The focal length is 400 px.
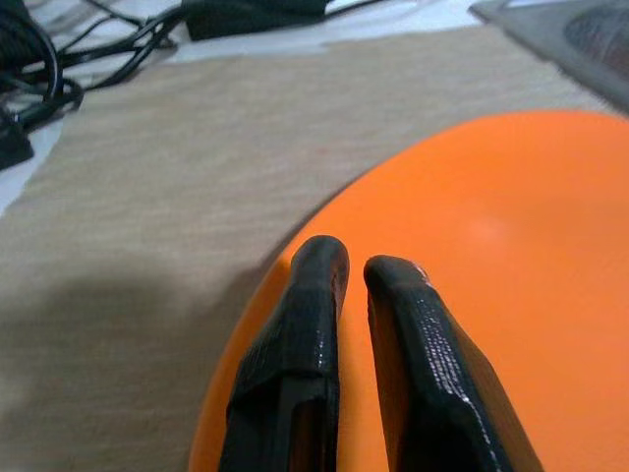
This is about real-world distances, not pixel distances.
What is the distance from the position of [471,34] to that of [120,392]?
1.201ft

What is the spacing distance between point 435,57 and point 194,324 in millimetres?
275

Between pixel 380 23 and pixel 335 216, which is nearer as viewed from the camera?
pixel 335 216

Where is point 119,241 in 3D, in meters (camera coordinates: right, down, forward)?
(-0.093, 0.002, 0.190)

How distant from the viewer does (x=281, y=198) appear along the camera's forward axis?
20.1 cm

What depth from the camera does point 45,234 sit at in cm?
20.1

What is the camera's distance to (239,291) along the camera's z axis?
0.527 ft

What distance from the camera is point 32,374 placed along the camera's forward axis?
0.144 metres

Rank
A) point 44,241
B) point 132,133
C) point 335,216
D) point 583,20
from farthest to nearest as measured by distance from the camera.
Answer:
point 583,20 → point 132,133 → point 44,241 → point 335,216

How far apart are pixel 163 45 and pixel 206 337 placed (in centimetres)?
32.3

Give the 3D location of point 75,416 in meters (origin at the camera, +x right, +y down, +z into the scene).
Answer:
(-0.078, 0.059, 0.131)

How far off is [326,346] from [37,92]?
0.342 meters

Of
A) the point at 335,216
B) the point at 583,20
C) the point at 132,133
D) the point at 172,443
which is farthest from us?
the point at 583,20

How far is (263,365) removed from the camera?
0.208 ft

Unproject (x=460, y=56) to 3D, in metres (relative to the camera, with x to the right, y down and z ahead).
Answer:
(0.116, -0.142, 0.306)

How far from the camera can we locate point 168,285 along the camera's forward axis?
16.7 centimetres

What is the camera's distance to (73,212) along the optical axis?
0.693 ft

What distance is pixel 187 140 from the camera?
0.830 feet

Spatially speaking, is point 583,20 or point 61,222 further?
point 583,20

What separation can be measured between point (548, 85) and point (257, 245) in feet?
0.750

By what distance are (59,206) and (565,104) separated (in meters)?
0.305

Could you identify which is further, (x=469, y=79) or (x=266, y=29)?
(x=266, y=29)

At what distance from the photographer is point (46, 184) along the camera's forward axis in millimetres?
234
